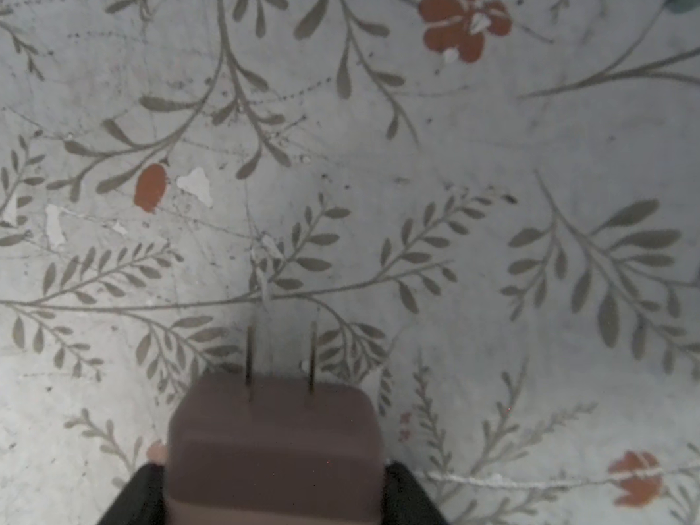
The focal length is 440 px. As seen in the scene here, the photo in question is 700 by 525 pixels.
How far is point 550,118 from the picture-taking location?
0.347ft

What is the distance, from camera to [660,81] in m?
0.11

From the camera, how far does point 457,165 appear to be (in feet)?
0.34

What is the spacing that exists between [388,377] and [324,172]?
0.05 metres

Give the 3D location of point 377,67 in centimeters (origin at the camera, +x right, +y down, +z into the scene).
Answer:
(0.6, -4.2, 10.1)

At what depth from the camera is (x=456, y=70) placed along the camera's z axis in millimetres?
103

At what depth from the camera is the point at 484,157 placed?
105 mm

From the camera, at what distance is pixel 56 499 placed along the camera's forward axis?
104mm

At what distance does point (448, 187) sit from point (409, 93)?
22 mm

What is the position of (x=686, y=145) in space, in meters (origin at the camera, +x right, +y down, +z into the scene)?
(0.072, -0.024, 0.109)

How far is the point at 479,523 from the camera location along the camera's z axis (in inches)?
4.46

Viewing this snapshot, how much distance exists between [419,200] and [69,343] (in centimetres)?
9.0

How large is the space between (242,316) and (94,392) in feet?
0.14

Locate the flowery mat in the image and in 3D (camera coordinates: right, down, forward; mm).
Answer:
[6,120], at (-84, -32, 94)

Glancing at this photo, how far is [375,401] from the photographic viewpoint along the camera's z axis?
0.11 metres
